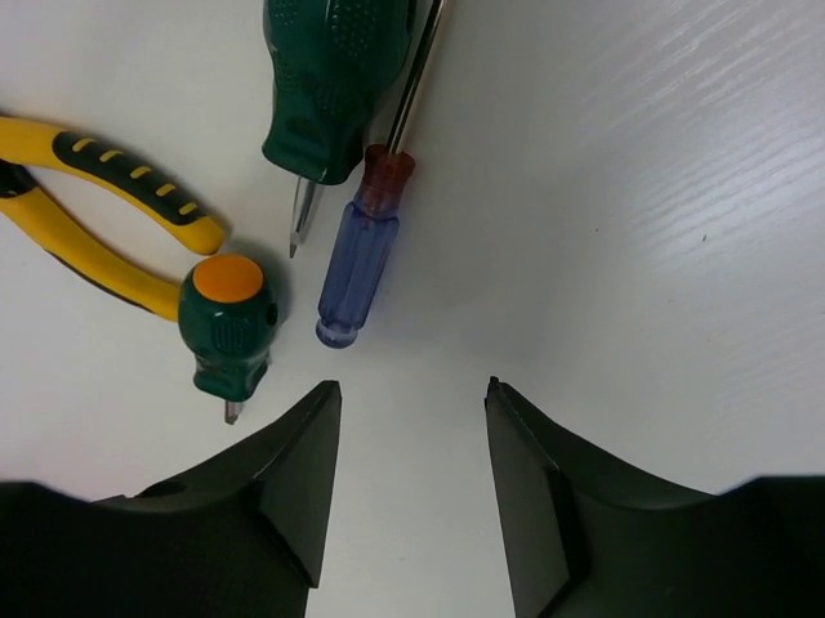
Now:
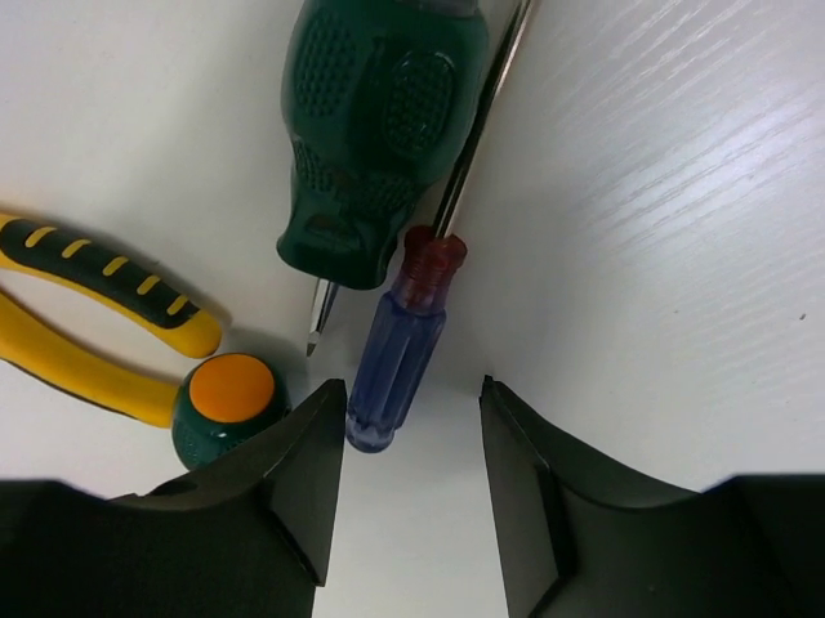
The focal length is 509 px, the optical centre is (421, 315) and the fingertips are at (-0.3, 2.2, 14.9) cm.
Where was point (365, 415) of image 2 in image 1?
[331, 311]
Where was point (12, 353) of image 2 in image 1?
[53, 245]
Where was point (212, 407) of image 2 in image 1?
[211, 289]
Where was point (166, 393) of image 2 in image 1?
[177, 291]
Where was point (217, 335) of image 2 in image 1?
[219, 238]
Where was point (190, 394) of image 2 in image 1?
[193, 280]
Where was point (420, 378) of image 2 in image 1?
[379, 278]
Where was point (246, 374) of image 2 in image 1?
[242, 269]
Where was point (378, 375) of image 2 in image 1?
[342, 274]
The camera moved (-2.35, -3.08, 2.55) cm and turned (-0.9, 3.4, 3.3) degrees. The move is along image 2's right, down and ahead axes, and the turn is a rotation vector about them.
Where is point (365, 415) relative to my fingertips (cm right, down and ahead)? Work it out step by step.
Match in image 1: (331, 311)
Lens distortion: small
With the camera's turn undone = (331, 311) rotated by (0.9, -3.4, -3.3) degrees = (299, 309)
Parallax in y = 309 − 415 = -106 px
Pixels from centre = 309 − 315 = -6 px
Depth = (focal length × move down − pixels from centre × move ahead) ÷ parallax = (509 × (-3.08) − (-6) × 2.55) ÷ (-106) = (-1567.72 − (-15.3)) ÷ (-106) = -1552.42 ÷ (-106) = 14.6 cm
Right of the camera = (x − centre x) × depth ÷ focal length = (365 − 421) × 14.6 ÷ 509 = -1.6 cm
Down from the camera = (y − centre y) × depth ÷ focal length = (415 − 315) × 14.6 ÷ 509 = 2.9 cm
From the fingertips = (right, down, depth) − fingertips = (-1.6, 2.9, 14.6) − (-0.3, 2.2, 14.9) = (-1.3, 0.7, -0.3) cm
Between the fingers? yes
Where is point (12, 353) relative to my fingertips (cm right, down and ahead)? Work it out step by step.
Match in image 1: (53, 245)
Lens distortion: small
With the camera's turn undone = (53, 245) rotated by (0.9, -3.4, -3.3) degrees = (0, 257)
Parallax in y = 257 − 353 = -96 px
Pixels from centre = 257 − 315 = -58 px
Depth = (focal length × move down − pixels from centre × move ahead) ÷ parallax = (509 × (-3.08) − (-58) × 2.55) ÷ (-96) = (-1567.72 − (-147.9)) ÷ (-96) = -1419.82 ÷ (-96) = 14.8 cm
Right of the camera ≈ -12.1 cm
Down from the camera ≈ 1.1 cm
From the fingertips = (right, down, depth) − fingertips = (-12.1, 1.1, 14.8) − (-0.3, 2.2, 14.9) = (-11.8, -1.1, -0.1) cm
Between the fingers? no
